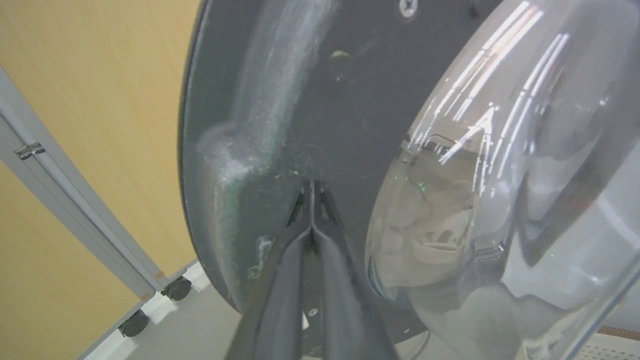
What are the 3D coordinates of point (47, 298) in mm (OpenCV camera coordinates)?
(-569, 263, 479)

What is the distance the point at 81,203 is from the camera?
0.48 metres

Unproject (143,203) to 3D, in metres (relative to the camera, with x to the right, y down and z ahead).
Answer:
(-0.410, 0.069, 0.571)

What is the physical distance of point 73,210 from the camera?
1.569 feet

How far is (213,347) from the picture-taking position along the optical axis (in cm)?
58.1

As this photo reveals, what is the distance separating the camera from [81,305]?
0.54m

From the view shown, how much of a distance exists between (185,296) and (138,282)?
13.8 centimetres

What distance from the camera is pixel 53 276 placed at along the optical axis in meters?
0.48

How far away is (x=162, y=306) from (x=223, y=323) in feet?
0.72

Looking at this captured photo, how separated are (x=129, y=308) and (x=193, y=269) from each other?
182 millimetres

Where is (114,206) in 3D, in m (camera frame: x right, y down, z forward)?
(-0.448, 0.071, 0.531)

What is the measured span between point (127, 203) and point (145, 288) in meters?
0.27

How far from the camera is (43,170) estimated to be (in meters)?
0.42

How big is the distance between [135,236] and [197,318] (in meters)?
0.28

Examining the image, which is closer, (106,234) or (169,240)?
(106,234)

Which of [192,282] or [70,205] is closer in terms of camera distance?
[70,205]

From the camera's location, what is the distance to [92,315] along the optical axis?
56.1 centimetres

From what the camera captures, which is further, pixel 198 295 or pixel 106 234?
pixel 198 295

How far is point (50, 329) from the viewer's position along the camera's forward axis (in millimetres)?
492

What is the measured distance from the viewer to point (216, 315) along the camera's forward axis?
0.65 m

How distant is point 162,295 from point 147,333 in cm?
10.6
